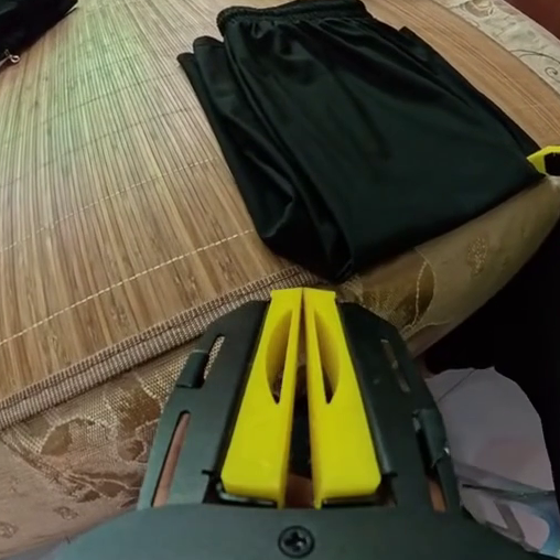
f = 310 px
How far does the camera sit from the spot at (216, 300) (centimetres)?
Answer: 22.7 cm
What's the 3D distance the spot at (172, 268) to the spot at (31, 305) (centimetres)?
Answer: 12.7 cm
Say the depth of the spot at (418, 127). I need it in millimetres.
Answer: 321 mm
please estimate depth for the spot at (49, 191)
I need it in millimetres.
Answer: 261 mm
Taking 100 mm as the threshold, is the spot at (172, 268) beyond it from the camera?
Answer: yes
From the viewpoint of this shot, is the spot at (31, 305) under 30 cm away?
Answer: yes
